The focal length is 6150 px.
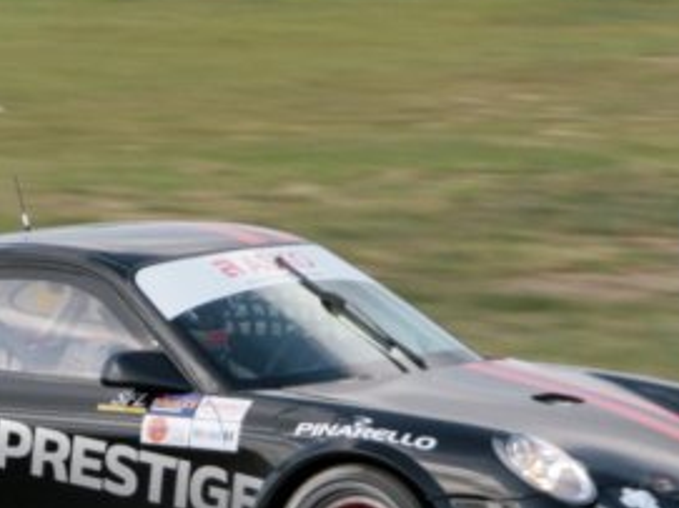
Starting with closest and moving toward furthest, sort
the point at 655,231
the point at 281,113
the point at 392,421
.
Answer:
the point at 392,421
the point at 655,231
the point at 281,113

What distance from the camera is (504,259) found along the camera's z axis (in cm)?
3448

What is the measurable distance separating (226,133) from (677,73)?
13.9 ft

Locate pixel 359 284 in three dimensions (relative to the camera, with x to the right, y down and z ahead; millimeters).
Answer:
(62, 93, 19025)

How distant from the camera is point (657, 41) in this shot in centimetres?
4708

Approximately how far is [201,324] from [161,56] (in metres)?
29.9

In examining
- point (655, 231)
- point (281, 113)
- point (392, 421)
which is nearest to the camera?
point (392, 421)

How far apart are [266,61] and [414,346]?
93.4ft

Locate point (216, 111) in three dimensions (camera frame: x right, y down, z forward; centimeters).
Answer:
(-88, -102, 4408)

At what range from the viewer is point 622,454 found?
16770 mm

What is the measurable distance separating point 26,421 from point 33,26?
106 ft

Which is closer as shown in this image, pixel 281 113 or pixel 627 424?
pixel 627 424

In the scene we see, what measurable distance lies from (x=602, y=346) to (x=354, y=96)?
14606 millimetres

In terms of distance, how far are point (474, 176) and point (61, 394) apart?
827 inches

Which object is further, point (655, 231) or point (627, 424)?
point (655, 231)

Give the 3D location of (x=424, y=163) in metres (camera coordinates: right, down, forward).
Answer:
(0.55, -0.58, 39.64)

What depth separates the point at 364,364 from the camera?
18005 millimetres

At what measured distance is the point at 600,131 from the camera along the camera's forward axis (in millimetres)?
41516

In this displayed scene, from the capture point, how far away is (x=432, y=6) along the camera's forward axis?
5004cm

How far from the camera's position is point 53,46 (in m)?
48.6

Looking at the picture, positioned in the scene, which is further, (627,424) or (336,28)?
(336,28)

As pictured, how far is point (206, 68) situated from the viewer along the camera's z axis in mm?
46705

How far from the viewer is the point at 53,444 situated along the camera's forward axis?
17650mm
